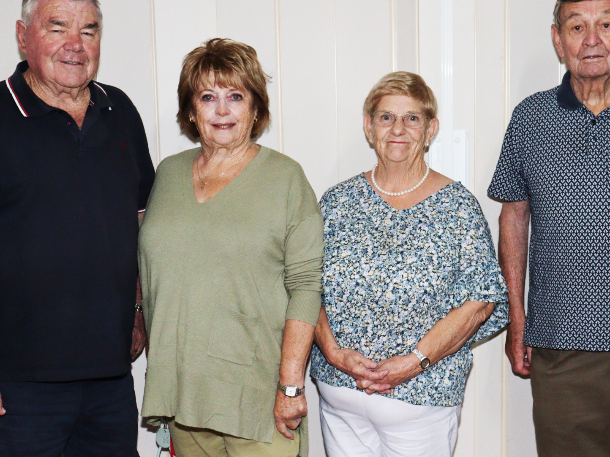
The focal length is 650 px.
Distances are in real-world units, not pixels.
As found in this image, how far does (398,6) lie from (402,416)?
1427mm

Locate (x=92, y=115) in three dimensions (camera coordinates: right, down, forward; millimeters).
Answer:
(-619, -329, 1904)

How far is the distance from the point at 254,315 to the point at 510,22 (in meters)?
1.39

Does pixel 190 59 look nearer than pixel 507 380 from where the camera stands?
Yes

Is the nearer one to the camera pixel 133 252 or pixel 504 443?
pixel 133 252

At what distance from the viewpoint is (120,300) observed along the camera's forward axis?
1.88 meters

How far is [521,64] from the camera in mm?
2283

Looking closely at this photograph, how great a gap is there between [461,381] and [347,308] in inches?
16.0

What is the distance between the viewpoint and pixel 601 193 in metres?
1.90

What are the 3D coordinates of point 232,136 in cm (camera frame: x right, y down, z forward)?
(-20, -26, 184)

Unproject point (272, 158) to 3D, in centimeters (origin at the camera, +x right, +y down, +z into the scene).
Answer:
(-9, -20, 187)

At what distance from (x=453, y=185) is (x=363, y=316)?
483 mm

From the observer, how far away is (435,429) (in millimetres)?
1860

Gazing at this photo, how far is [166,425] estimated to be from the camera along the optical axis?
6.97ft

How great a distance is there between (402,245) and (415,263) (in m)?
0.06

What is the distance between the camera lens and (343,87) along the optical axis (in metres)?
2.36

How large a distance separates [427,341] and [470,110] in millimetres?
931

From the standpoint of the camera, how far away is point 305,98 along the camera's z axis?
7.78 feet

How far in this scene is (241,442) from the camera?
5.85ft

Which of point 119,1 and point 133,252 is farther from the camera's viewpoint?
point 119,1

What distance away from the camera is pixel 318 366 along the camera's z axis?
196 centimetres
